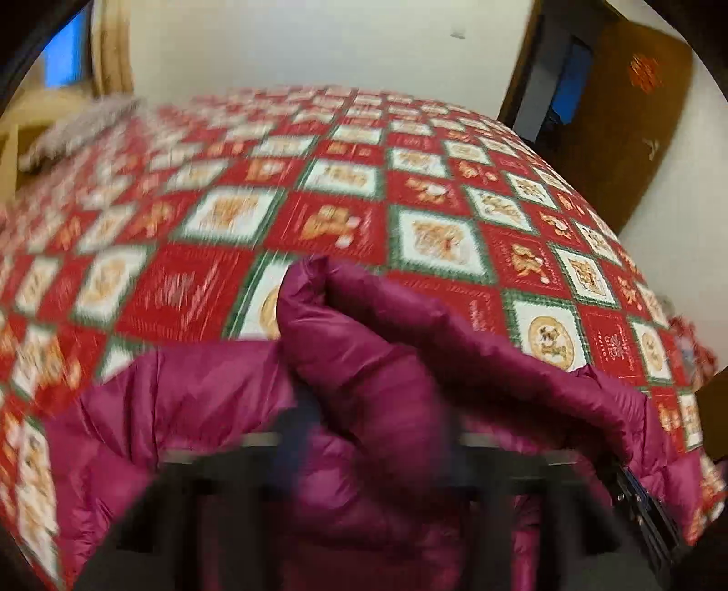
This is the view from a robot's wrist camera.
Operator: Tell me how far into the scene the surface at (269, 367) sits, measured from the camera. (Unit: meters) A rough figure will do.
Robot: It's about 0.13 meters away.
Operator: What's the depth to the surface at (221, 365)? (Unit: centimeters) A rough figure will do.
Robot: It's roughly 12 centimeters from the lens.
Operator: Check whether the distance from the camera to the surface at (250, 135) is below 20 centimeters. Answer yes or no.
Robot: No
